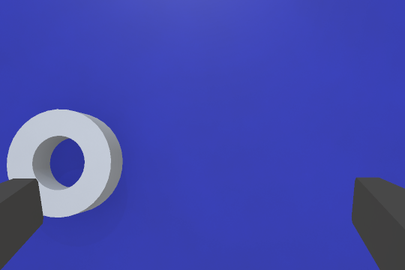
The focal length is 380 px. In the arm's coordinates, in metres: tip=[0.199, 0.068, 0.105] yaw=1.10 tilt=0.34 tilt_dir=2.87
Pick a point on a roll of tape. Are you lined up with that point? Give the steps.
Roll of tape: at (41, 147)
Where the gripper would land: (229, 178)
Gap right in the image ≈ -0.112 m
Gap up in the image ≈ 0.019 m
Image right, in the arm's axes = (cos(yaw), sin(yaw)) = (cos(1.10), sin(1.10)) = (0.454, 0.891)
Image up, in the arm's axes = (-sin(yaw), cos(yaw)) = (-0.891, 0.454)
Move = gap right × image right + gap up × image up = -0.112 × (0.454, 0.891) + 0.019 × (-0.891, 0.454) = (-0.068, -0.091) m
Goal = tip + move = (0.199, 0.068) + (-0.068, -0.091) = (0.131, -0.023) m
Distance to move = √((-0.068)² + (-0.091)²) = 0.114 m
Lined up (within 0.02 m)? 0.114 ≥ 0.02, so no
